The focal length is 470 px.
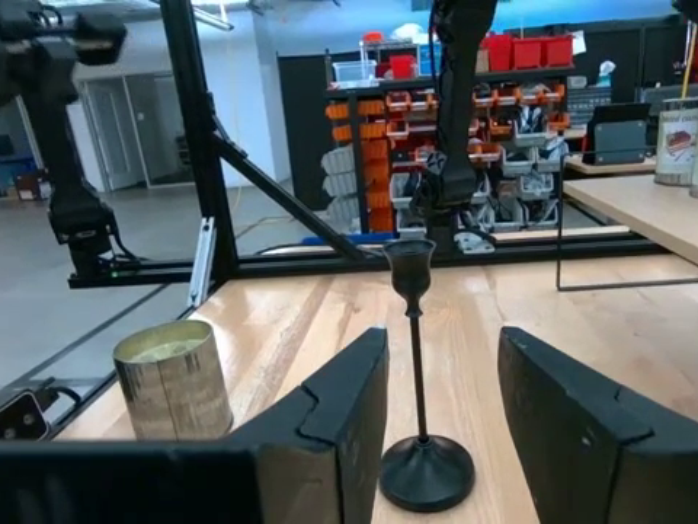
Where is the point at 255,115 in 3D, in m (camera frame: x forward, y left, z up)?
(5.047, 0.966, 1.529)

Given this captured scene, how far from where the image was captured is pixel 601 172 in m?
2.07

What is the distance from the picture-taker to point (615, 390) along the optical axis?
0.225 feet

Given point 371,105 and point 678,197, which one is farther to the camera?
point 371,105

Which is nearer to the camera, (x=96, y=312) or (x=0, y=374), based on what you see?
(x=0, y=374)

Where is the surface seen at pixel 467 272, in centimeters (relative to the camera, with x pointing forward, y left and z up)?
(71.9, -18.6, -1.7)

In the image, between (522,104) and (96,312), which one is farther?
(96,312)

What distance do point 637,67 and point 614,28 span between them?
410 millimetres

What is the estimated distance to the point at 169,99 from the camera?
16.513ft

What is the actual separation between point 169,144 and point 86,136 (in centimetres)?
79.3

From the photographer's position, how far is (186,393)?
1.233 feet

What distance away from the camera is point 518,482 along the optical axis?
0.31m

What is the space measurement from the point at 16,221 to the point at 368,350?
271.30 inches

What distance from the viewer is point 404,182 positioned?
97.56 inches

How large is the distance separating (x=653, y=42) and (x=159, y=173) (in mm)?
5009

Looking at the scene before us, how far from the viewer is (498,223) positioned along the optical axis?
2.32 m

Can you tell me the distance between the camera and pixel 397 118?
2.35m
